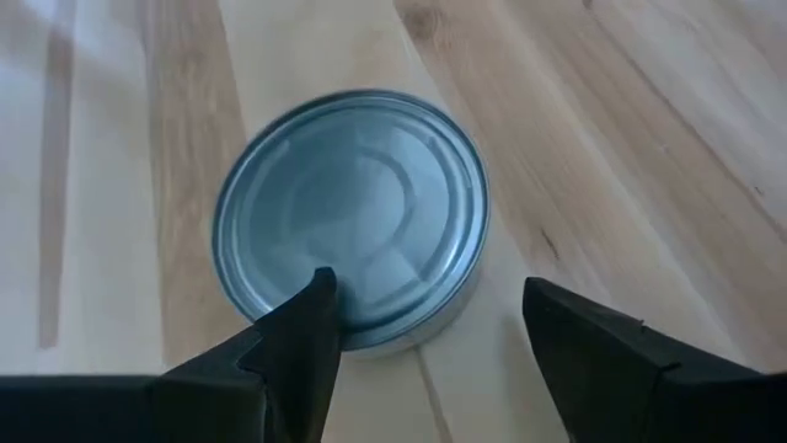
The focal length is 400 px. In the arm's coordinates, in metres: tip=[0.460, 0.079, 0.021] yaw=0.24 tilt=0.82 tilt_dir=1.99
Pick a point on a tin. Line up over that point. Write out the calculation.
Tin: pixel (353, 196)
Where the gripper would land: (438, 292)
Error right in the picture ≈ -0.024 m
Error up in the picture ≈ 0.029 m
Picture right, in the arm's axes = (cos(yaw), sin(yaw)) = (cos(0.24), sin(0.24)) = (0.971, 0.238)
Picture up, in the arm's axes = (-sin(yaw), cos(yaw)) = (-0.238, 0.971)
Move = error right * picture right + error up * picture up = -0.024 * (0.971, 0.238) + 0.029 * (-0.238, 0.971) = (-0.030, 0.022) m
Goal = tip + move = (0.460, 0.079) + (-0.030, 0.022) = (0.430, 0.101) m
Distance to move = sqrt((-0.030)^2 + 0.022^2) = 0.037 m
Lined up before moving (within 0.02 m)? 0.037 >= 0.02, so no
